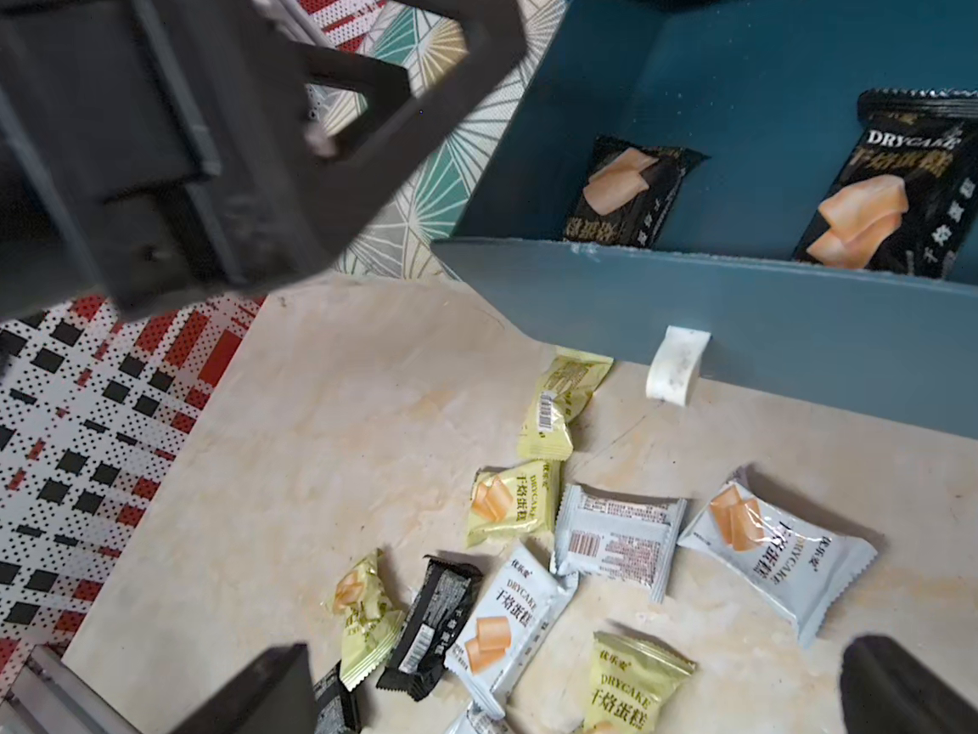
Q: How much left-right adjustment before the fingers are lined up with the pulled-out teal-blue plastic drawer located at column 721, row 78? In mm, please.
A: 64 mm right or so.
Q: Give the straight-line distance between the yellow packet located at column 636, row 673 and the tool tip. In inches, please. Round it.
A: About 9 in from the yellow packet located at column 636, row 673.
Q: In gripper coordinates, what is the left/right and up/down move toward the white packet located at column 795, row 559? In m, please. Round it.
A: The alignment correction needed for the white packet located at column 795, row 559 in the gripper's own frame is 0.11 m right and 0.12 m down.
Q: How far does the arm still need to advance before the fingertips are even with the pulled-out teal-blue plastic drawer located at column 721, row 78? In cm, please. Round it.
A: 22 cm.
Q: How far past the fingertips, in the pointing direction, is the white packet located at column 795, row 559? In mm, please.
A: Around 153 mm to go.
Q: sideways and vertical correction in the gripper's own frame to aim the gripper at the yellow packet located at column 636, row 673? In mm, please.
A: The sideways and vertical offset from the gripper's axis to the yellow packet located at column 636, row 673 is 32 mm right and 174 mm down.
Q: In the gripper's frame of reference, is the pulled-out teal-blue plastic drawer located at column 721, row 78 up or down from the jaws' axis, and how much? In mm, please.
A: The up/down offset of the pulled-out teal-blue plastic drawer located at column 721, row 78 from the tool axis, in gripper coordinates, is 80 mm up.
